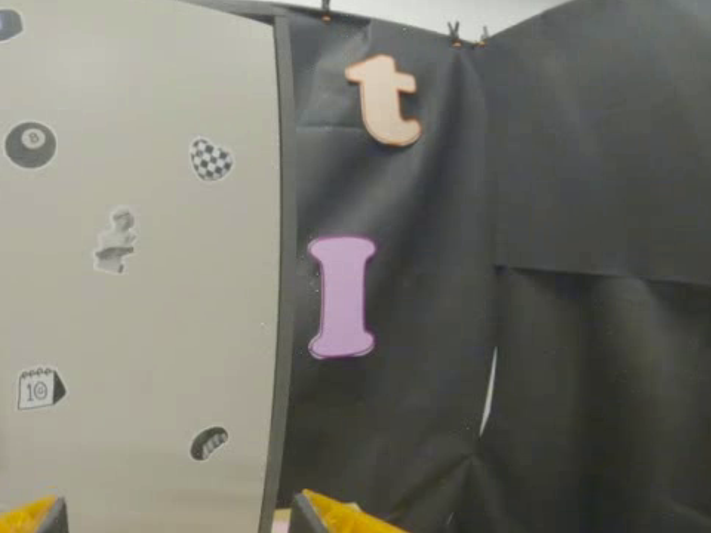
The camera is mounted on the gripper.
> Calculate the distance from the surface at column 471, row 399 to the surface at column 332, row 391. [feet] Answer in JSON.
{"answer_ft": 1.4}
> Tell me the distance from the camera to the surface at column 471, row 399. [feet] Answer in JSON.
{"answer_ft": 4.2}
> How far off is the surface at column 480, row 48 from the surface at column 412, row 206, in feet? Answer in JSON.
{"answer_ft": 2.1}
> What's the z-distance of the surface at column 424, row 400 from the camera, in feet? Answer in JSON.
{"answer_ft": 4.0}
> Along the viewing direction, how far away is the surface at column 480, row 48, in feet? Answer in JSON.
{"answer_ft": 4.2}
